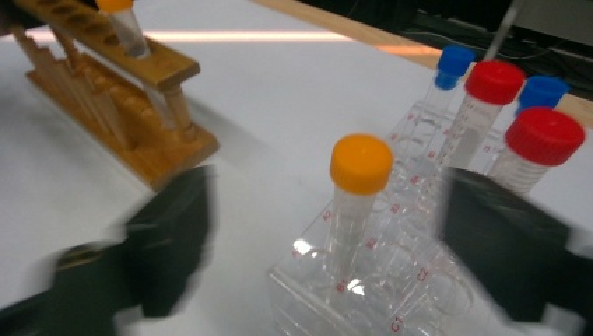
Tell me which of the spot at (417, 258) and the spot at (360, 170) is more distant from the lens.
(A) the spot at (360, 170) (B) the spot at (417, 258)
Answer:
(B) the spot at (417, 258)
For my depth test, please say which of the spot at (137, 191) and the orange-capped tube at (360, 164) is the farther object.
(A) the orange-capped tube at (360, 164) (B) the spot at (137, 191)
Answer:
(B) the spot at (137, 191)
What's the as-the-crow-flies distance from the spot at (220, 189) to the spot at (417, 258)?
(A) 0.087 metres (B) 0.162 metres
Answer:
(B) 0.162 metres
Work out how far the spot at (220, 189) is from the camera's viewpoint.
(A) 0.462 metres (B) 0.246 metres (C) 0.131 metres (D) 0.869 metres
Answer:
(B) 0.246 metres
